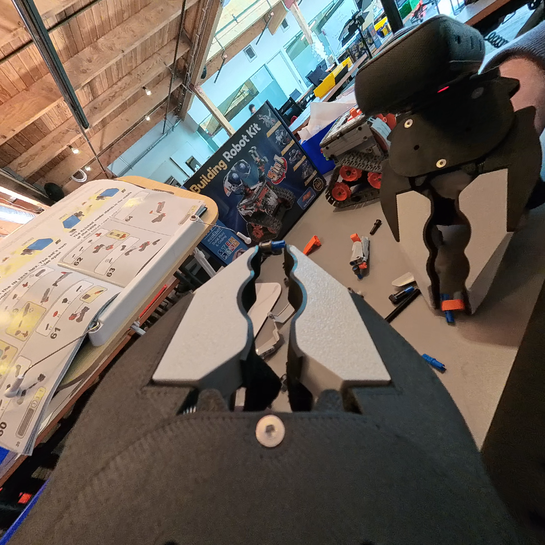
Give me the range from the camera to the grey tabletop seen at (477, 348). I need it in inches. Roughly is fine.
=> 6in
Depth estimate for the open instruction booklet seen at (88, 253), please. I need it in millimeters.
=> 317mm
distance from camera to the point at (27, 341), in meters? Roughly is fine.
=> 0.25m
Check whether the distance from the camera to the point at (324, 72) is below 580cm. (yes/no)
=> yes
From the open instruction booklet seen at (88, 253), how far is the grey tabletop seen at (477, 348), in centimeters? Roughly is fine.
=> 44cm
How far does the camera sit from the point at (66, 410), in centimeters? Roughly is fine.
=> 149cm
